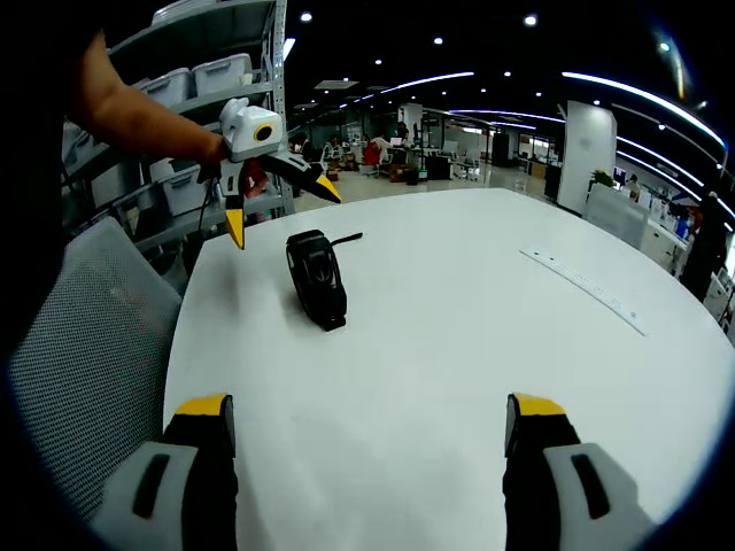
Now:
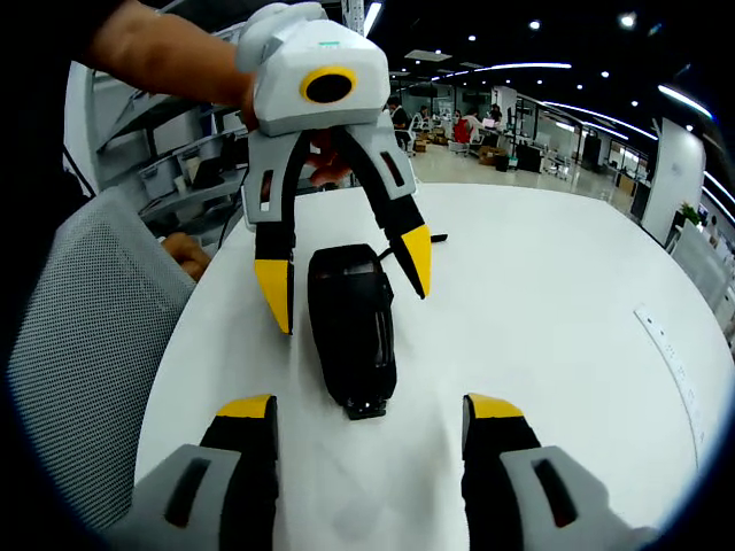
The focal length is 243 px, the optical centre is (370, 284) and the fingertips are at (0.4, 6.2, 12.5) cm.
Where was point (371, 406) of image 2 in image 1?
[336, 320]
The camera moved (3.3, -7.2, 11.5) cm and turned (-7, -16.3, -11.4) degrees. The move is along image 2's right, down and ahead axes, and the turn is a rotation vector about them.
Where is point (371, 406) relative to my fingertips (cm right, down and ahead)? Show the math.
In image 1: (336, 320)
Lens distortion: too large to triangulate
Estimated depth ≈ 13.3 cm
Right of the camera ≈ 0.0 cm
Down from the camera ≈ 7.4 cm
From the fingertips = (right, down, depth) - fingertips = (0.0, 7.4, 13.3) - (0.4, 6.2, 12.5) = (-0.4, 1.2, 0.8) cm
If I closed now, would that point be between the fingertips? maybe
